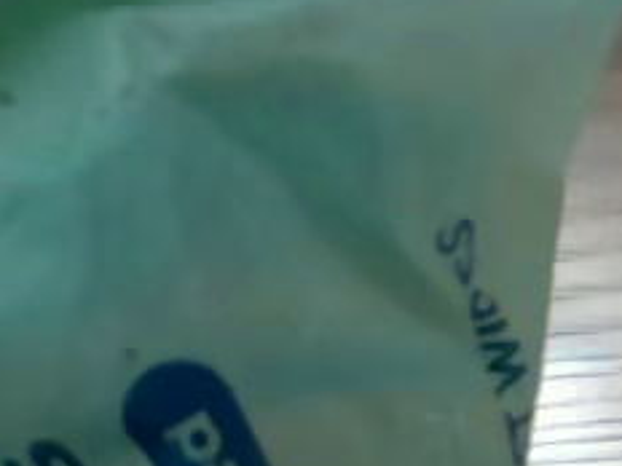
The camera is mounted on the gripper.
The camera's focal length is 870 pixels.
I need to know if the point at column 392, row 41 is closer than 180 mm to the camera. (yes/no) yes
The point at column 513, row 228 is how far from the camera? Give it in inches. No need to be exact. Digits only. 3
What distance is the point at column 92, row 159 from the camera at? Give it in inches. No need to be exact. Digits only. 3
